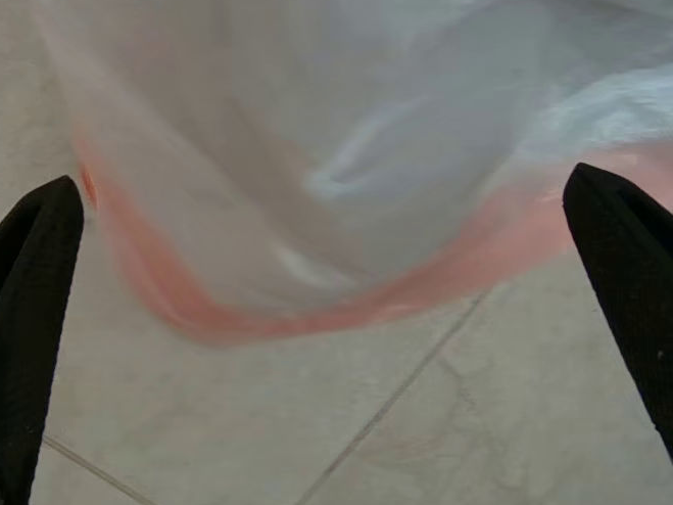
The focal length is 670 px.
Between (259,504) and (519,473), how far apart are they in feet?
0.45

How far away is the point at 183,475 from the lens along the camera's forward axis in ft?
0.96

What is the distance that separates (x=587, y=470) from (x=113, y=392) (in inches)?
9.90

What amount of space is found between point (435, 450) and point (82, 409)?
0.557 ft

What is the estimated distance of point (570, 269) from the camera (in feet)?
1.10

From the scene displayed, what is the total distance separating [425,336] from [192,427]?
0.371ft

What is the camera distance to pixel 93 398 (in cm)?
26.7

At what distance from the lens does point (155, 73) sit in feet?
0.76

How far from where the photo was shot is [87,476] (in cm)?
27.5

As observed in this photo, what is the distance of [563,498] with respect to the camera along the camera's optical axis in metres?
0.37

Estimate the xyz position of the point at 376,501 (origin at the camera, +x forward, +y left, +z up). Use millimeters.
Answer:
(333, -18, -121)

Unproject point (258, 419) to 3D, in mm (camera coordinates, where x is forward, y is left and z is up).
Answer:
(297, 36, -74)

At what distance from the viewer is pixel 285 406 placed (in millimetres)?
300

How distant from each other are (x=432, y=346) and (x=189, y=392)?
11.4cm

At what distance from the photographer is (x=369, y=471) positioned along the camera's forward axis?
32.6 cm

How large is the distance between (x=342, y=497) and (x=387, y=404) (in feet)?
0.17

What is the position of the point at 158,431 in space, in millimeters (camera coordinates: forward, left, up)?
(281, 77, -76)

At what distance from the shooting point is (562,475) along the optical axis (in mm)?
367
